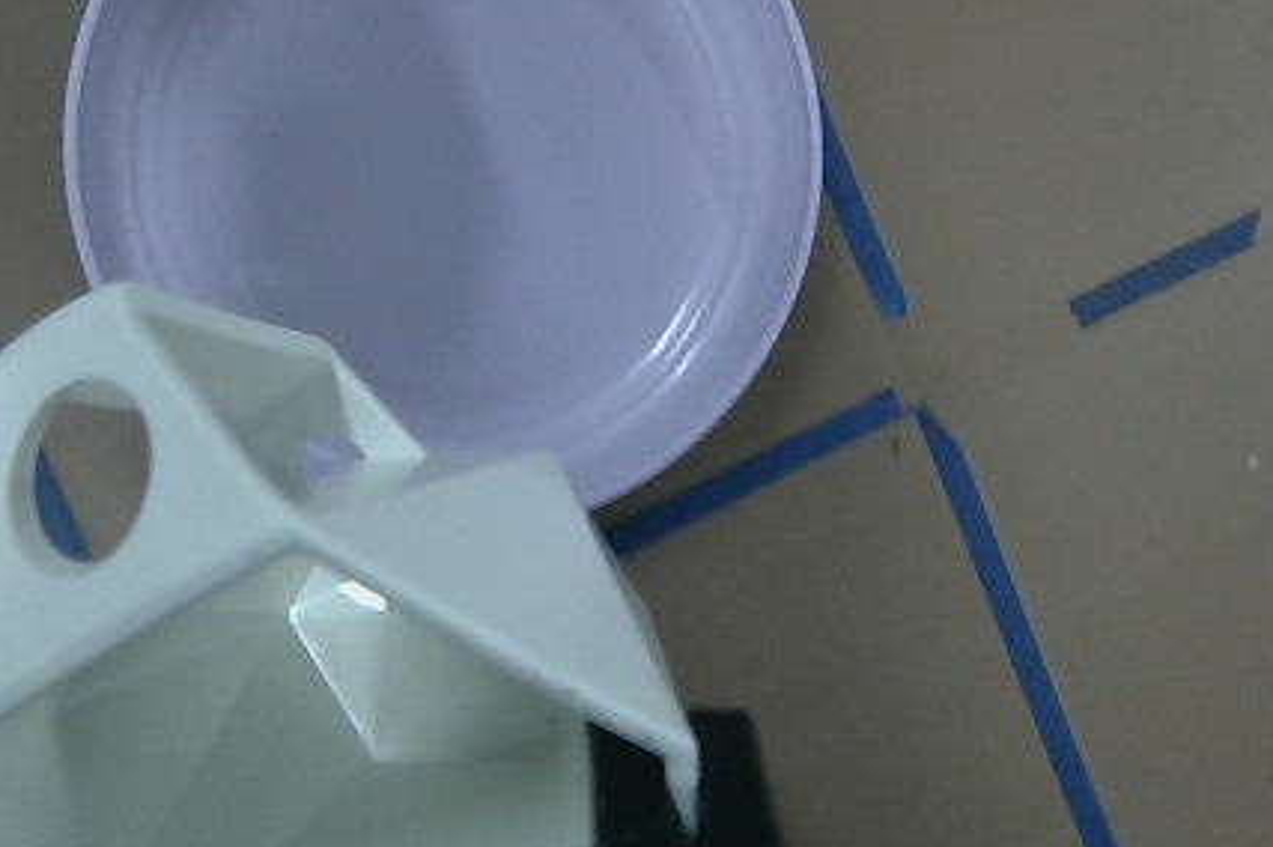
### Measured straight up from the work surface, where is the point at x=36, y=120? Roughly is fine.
about 0 cm

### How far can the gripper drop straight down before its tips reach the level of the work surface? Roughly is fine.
about 23 cm

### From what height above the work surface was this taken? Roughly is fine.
about 38 cm

